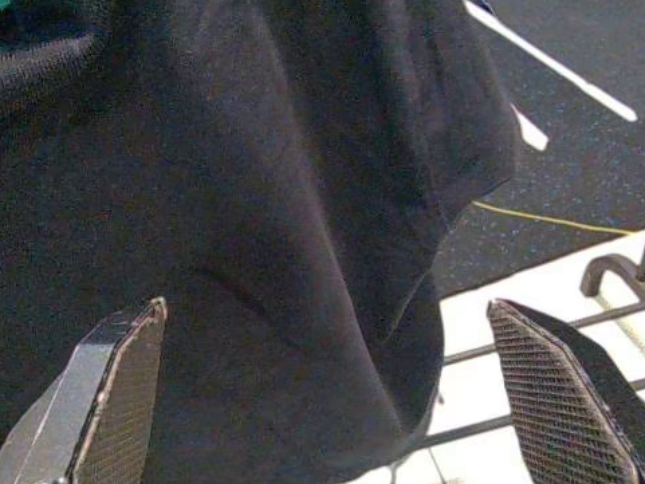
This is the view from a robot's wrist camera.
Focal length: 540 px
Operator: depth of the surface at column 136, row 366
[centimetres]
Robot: About 8.9 centimetres.
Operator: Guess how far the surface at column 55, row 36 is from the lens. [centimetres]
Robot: About 11.7 centimetres.
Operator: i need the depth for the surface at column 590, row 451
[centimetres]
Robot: About 7.8 centimetres.
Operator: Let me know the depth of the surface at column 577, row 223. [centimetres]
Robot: About 98.1 centimetres.
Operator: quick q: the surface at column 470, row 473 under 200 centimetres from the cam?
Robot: Yes.
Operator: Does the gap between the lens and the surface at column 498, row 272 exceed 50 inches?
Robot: No.
